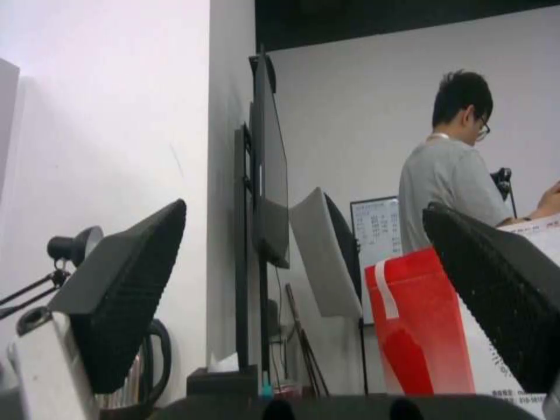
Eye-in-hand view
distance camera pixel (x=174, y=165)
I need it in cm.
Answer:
Around 112.3 cm
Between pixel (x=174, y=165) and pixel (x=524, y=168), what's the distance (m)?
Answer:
Around 3.577 m
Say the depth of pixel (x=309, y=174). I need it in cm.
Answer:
Around 344.4 cm
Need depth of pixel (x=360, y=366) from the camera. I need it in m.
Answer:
Around 2.842 m
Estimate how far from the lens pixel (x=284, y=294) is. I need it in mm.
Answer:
Around 3059 mm
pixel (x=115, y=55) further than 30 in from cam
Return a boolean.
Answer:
True
